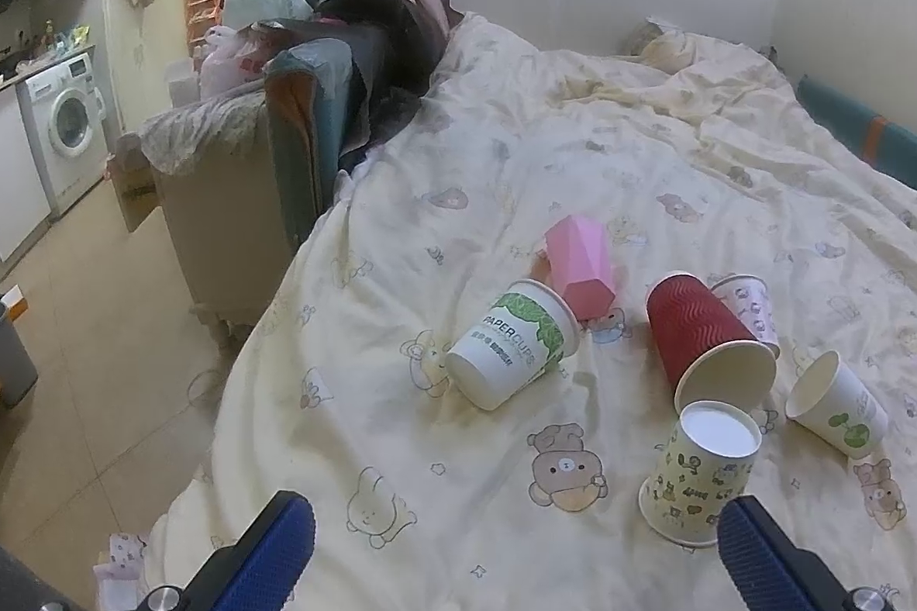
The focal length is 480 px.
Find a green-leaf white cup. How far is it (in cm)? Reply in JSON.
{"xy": [514, 353], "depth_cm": 32.3}
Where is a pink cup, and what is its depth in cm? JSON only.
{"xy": [580, 264], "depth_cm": 41.8}
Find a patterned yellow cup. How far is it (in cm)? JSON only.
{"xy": [702, 477], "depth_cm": 24.8}
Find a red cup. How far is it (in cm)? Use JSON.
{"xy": [710, 345], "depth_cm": 31.7}
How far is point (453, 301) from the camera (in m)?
0.415
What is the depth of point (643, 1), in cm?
130.4
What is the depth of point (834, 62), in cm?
113.4
